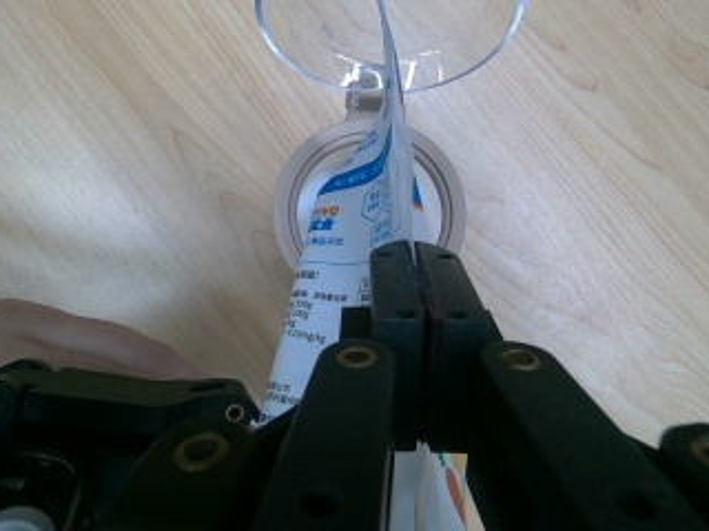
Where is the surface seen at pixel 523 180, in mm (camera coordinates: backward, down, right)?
(-295, -53, 105)

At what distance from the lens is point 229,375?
0.283m

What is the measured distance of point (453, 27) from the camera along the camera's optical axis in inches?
11.66

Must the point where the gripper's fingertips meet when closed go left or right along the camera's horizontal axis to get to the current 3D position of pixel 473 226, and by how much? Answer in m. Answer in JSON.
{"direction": "right", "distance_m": 0.060}

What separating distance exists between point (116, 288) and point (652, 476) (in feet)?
0.937

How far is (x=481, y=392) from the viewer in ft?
0.245

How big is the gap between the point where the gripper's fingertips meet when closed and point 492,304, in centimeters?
19.4

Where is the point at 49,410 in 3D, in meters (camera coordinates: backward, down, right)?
(-0.117, 0.035, -0.073)

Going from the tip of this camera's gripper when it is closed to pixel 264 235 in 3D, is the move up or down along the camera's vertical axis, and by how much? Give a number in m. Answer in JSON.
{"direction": "up", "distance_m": 0.024}

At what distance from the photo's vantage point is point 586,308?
0.295m

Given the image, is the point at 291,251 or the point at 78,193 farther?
the point at 78,193

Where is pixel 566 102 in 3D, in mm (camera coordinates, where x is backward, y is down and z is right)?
(-298, -103, 133)

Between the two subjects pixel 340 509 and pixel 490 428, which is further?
pixel 490 428

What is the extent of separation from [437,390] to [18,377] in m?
0.104

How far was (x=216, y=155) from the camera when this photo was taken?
0.939 feet

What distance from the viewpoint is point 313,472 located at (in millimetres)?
52

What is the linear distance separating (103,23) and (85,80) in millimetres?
36

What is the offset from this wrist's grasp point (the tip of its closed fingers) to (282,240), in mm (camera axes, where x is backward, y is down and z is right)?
(-82, -17, -41)

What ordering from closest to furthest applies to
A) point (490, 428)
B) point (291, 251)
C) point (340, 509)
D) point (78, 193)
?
point (340, 509)
point (490, 428)
point (291, 251)
point (78, 193)

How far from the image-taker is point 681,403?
0.296 metres

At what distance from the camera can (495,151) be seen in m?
0.295

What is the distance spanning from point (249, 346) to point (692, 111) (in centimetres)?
31.6

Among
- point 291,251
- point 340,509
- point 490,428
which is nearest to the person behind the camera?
point 340,509

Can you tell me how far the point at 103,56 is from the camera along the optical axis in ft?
0.935

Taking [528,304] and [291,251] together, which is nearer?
[291,251]

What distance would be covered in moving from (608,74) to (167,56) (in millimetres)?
273

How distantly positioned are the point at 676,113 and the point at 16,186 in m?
0.405
